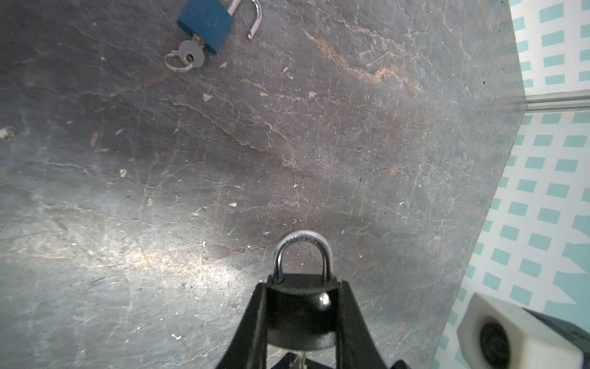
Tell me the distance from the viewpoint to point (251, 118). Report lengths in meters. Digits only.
0.161
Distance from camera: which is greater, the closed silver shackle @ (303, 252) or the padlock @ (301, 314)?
closed silver shackle
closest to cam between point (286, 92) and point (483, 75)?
point (286, 92)
